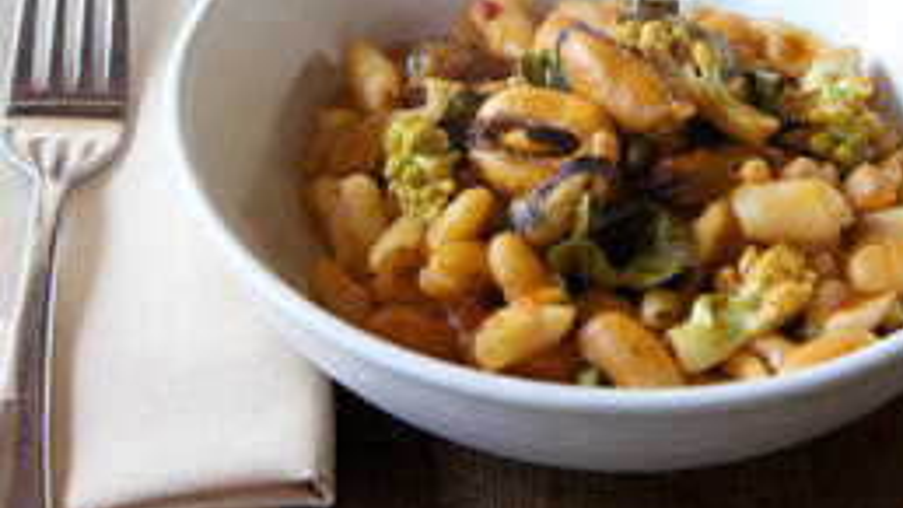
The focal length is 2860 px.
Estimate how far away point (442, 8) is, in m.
0.785
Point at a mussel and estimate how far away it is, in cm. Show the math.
Position in the image: (533, 134)
Endpoints: (470, 148), (610, 120)
Size in the image = √((610 - 470)² + (148 - 120)²) = 143 px
True size ≈ 3.4 cm
Depth = focal length × true size / size in the image = 2860 × 3.4 / 143 = 68.0 cm
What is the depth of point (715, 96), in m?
0.690
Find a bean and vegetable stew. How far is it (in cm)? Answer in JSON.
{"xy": [617, 197], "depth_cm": 67.2}
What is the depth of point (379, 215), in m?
0.685
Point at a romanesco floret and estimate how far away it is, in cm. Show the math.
Position in the image: (743, 306)
Endpoints: (680, 359), (803, 261)
Size in the image = √((803 - 680)² + (359 - 261)²) = 157 px
True size ≈ 3.6 cm
Depth = focal length × true size / size in the image = 2860 × 3.6 / 157 = 65.6 cm
